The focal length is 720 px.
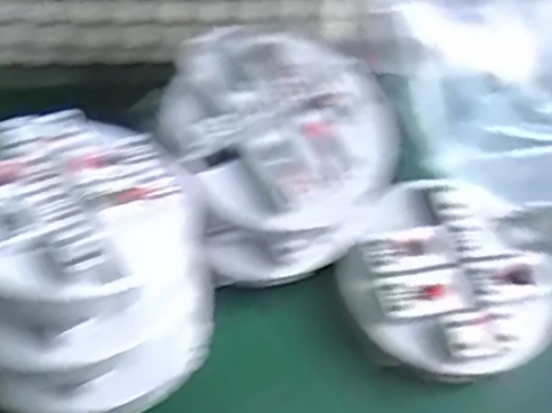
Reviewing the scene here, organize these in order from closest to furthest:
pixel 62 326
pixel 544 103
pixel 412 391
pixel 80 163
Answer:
pixel 62 326 < pixel 80 163 < pixel 412 391 < pixel 544 103

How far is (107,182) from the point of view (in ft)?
0.981

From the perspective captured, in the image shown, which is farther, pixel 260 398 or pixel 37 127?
pixel 260 398

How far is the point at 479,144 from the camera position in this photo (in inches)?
15.90

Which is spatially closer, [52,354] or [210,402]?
[52,354]

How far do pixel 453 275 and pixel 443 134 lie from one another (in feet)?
0.291

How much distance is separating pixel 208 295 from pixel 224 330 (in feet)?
0.274

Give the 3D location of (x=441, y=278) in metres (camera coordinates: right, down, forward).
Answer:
(0.081, 0.035, 0.357)

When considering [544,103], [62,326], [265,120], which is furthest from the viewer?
[544,103]

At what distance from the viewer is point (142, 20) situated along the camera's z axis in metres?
0.385

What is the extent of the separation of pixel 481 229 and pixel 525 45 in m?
0.130

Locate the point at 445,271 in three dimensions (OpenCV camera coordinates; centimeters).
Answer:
(8.3, 3.2, 35.9)

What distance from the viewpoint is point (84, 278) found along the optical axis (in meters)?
0.264

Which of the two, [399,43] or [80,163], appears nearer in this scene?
[80,163]

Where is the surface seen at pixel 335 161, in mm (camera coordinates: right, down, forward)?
(28, -21, 339)

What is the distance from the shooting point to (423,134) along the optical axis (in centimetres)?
40.7

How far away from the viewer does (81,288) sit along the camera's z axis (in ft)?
0.867

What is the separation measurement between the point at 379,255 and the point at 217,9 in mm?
159

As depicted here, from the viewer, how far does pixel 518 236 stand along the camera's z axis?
379 mm

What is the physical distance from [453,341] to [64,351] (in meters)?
0.178

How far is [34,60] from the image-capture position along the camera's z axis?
1.339 feet

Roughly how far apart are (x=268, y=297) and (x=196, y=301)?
3.75 inches

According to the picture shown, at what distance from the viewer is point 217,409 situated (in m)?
0.404
